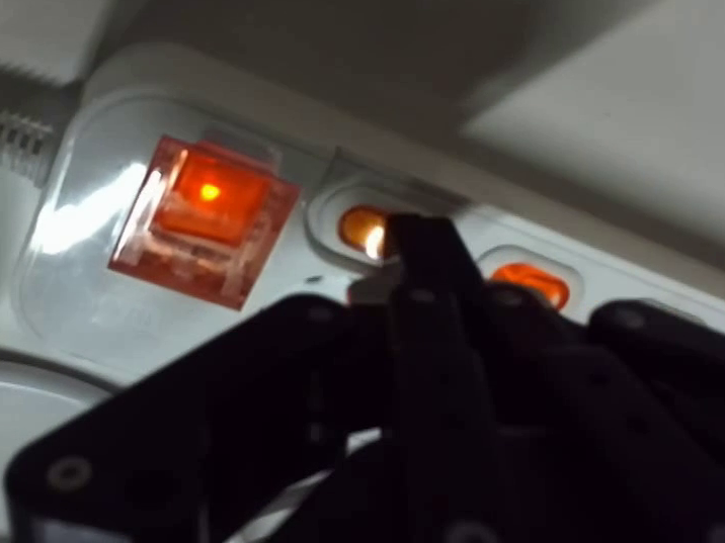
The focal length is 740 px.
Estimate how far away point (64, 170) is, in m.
0.160
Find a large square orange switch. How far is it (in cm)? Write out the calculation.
Pixel: (212, 204)
Endpoints: (137, 193), (270, 252)
Size in pixels = sqrt((270 - 137)^2 + (252 - 193)^2) = 145 px
Real size: about 3.3 cm
Depth = focal length * real size / size in pixels = 740 * 3.3 / 145 = 16.8 cm
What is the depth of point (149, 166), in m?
0.160
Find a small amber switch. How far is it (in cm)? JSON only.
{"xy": [360, 227], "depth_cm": 17.1}
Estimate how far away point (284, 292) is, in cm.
17.8
